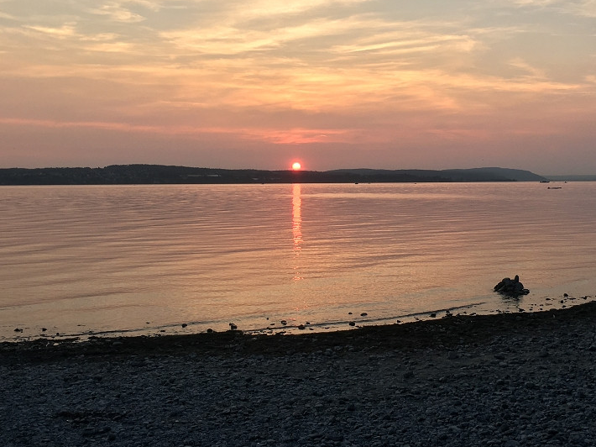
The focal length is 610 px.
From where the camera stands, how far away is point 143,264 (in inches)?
1386

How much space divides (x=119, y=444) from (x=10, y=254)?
33.9 metres

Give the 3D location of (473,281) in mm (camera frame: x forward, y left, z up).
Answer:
(27311, -7947, -2621)

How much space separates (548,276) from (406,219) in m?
42.9

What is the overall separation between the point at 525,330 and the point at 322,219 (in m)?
58.1

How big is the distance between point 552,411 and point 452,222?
185ft

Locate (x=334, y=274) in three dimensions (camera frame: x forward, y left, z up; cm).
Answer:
(3070, -186, -254)

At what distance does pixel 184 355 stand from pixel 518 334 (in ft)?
30.1

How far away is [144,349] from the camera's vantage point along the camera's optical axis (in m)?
17.2

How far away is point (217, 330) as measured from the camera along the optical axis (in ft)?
63.9

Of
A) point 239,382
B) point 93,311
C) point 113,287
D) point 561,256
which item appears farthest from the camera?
point 561,256

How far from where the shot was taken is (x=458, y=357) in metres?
14.9

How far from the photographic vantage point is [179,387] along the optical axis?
13347 millimetres

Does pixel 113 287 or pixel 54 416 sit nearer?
pixel 54 416

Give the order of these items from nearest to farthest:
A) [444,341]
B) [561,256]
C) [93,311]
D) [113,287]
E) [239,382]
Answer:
[239,382], [444,341], [93,311], [113,287], [561,256]

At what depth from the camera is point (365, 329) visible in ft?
60.6

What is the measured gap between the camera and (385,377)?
44.0 feet

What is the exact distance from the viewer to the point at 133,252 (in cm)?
4124

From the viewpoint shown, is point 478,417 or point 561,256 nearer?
point 478,417

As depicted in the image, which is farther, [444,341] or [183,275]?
[183,275]

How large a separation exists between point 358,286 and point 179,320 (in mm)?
8834

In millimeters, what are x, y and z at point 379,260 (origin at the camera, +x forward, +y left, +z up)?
(35457, -4790, -2129)

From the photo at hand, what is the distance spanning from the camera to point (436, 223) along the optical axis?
63432 mm
